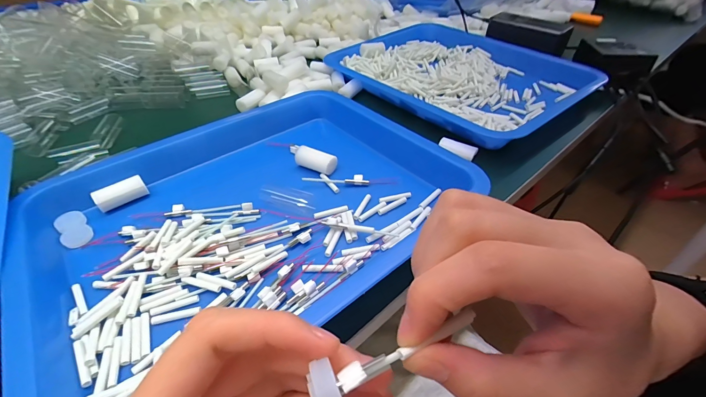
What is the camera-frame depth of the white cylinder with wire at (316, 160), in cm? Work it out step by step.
Edges: (290, 149), (337, 166)
Real span across the view ≈ 5.1 cm
Apparent span = √((337 - 290)² + (166 - 149)²) = 50 px
Focal length ≈ 320 px
Depth = focal length · real span / apparent span = 320 · 5.1 / 50 = 32.6 cm
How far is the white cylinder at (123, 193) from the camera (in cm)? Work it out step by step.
Edges: (94, 204), (144, 183)
Real span across the view ≈ 4.9 cm
Apparent span = √((144 - 94)² + (204 - 183)²) = 54 px
Depth = focal length · real span / apparent span = 320 · 4.9 / 54 = 29.0 cm
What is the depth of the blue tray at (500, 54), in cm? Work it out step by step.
Edges: (323, 59), (608, 79)
Real span across the view ≈ 41.7 cm
Apparent span = √((608 - 323)² + (79 - 59)²) = 286 px
Depth = focal length · real span / apparent span = 320 · 41.7 / 286 = 46.7 cm
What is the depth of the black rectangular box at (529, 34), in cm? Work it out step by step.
Edges: (488, 22), (568, 41)
Real span across the view ≈ 14.1 cm
Apparent span = √((568 - 488)² + (41 - 22)²) = 82 px
Depth = focal length · real span / apparent span = 320 · 14.1 / 82 = 55.0 cm
